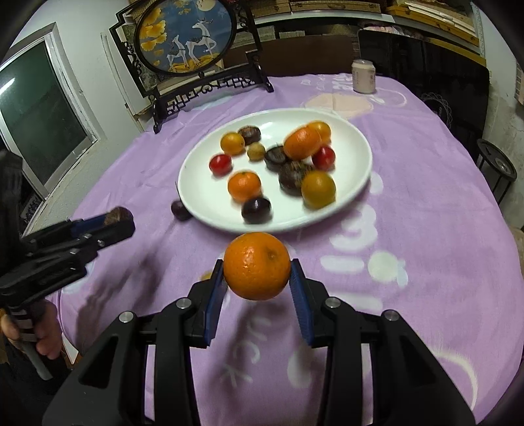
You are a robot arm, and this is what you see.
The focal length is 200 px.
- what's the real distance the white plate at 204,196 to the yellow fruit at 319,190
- about 145 mm
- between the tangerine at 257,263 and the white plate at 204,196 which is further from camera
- the white plate
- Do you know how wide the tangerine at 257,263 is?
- about 37 mm
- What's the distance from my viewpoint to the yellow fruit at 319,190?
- about 181 mm
